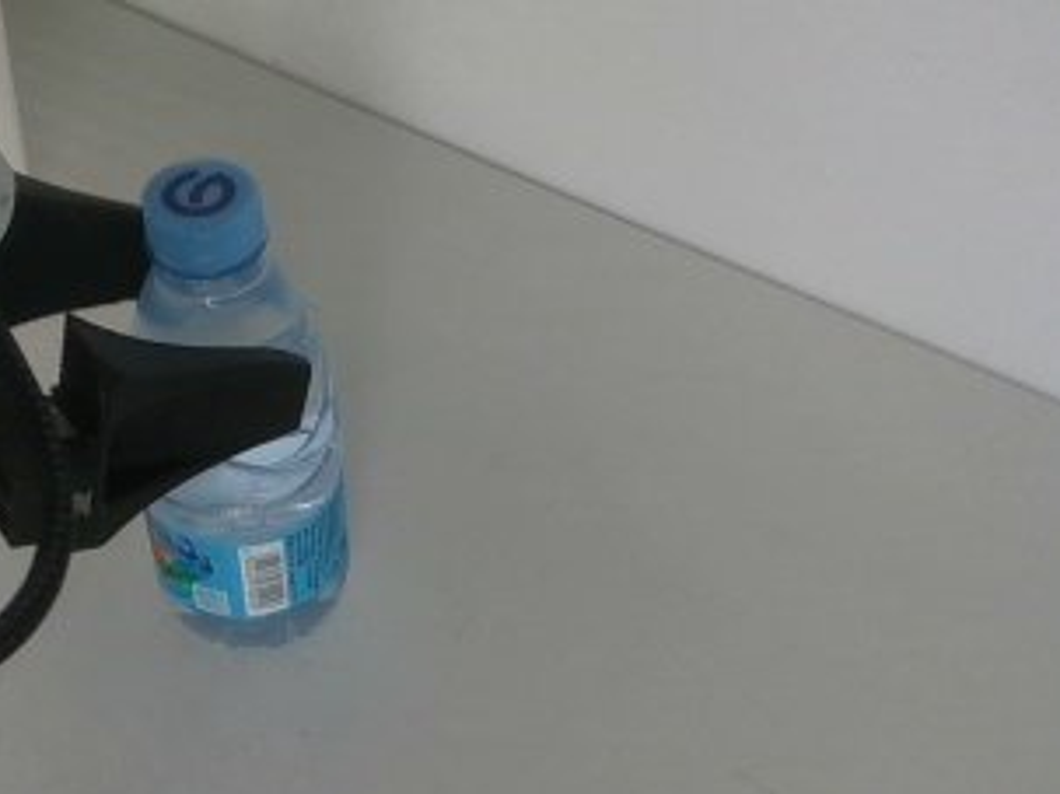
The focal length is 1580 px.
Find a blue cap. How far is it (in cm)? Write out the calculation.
Position in the image: (201, 197)
Edge pixels: (195, 164), (213, 274)
Span in the image = √((213 - 195)² + (274 - 164)²) = 111 px
Real span ≈ 3.1 cm
Distance from the camera = focal length × real span / span in the image = 1580 × 3.1 / 111 = 44.1 cm
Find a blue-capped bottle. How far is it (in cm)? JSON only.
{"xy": [246, 526], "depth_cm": 47.4}
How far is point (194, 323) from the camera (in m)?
0.422
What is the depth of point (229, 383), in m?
0.385
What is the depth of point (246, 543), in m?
0.481
